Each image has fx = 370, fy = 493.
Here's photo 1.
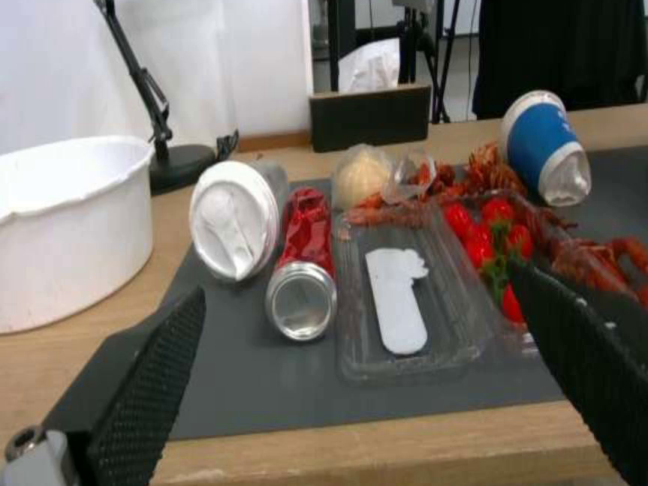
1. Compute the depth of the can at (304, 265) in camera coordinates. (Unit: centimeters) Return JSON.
{"result_cm": 27.5}
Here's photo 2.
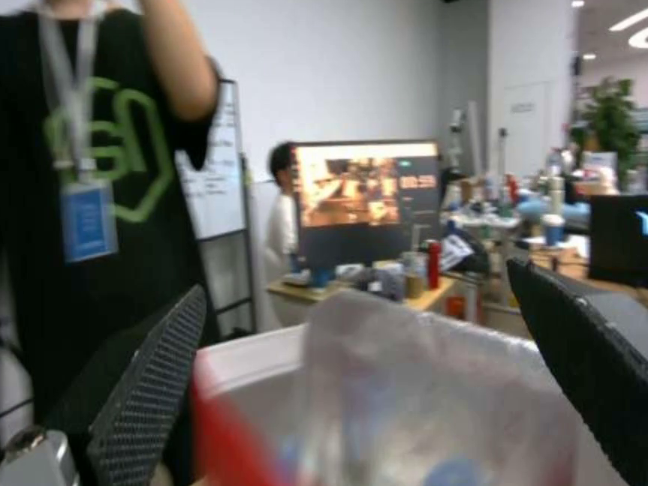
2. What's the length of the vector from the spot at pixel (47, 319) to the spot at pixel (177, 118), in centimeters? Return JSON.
{"result_cm": 34.9}
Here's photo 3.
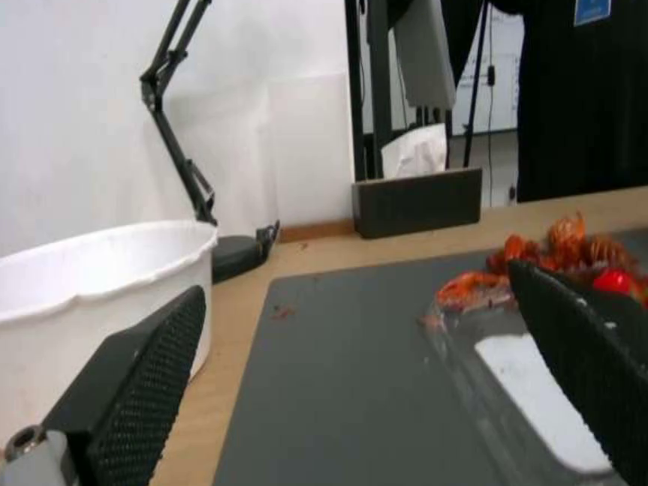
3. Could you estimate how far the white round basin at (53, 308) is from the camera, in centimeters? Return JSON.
{"result_cm": 23.2}
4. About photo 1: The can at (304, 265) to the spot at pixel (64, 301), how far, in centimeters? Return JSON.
{"result_cm": 24.1}
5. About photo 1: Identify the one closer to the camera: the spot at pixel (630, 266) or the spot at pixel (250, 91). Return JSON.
{"result": "spot at pixel (630, 266)"}
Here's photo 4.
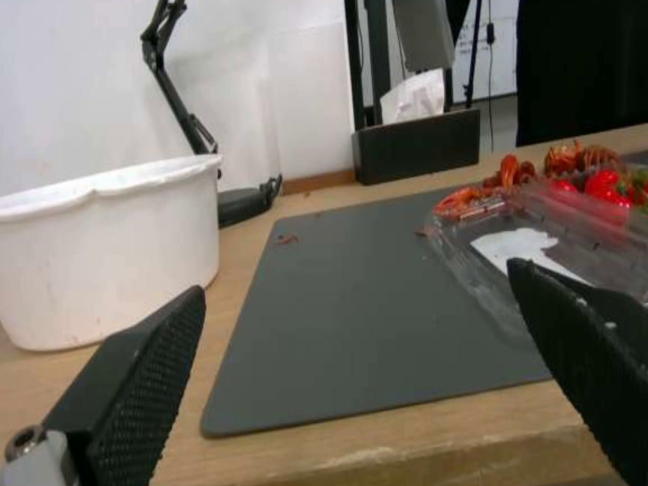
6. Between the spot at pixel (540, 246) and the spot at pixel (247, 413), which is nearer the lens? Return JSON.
{"result": "spot at pixel (247, 413)"}
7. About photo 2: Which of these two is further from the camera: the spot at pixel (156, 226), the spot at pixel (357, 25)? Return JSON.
{"result": "spot at pixel (357, 25)"}
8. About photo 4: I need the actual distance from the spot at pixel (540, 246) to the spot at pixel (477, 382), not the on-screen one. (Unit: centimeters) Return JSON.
{"result_cm": 15.2}
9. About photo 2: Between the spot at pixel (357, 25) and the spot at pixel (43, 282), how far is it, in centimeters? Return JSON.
{"result_cm": 435.1}
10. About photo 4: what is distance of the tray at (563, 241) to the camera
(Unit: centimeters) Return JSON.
{"result_cm": 29.0}
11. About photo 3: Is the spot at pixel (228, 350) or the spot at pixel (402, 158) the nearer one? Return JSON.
{"result": "spot at pixel (228, 350)"}
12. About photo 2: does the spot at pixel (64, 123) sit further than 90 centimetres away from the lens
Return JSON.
{"result": false}
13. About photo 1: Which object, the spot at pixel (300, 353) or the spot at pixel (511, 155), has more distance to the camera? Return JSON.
{"result": "spot at pixel (511, 155)"}
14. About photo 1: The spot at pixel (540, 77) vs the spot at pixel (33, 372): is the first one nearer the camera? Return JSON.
{"result": false}
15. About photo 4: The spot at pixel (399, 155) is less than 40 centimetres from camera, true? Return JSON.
{"result": false}
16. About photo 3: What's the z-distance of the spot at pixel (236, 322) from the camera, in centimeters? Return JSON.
{"result_cm": 43.6}
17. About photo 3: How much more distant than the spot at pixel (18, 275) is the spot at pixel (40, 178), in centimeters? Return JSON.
{"result_cm": 38.0}
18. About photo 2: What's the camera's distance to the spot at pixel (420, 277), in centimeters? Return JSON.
{"result_cm": 151.0}
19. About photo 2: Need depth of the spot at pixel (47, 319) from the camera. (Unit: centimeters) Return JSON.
{"result_cm": 63.3}
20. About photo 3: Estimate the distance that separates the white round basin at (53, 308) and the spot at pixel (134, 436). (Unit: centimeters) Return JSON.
{"result_cm": 20.0}
